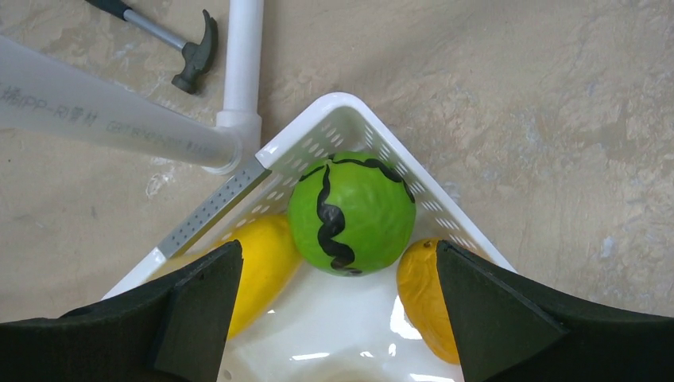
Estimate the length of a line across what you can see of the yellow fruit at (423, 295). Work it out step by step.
Real size ≈ 7.4 cm
Opposite edges: (415, 243), (433, 353)
Size in the image = √((433 - 415)² + (353 - 243)²) = 111 px
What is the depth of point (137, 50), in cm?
29.3
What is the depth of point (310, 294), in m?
0.272
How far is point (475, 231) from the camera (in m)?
0.179
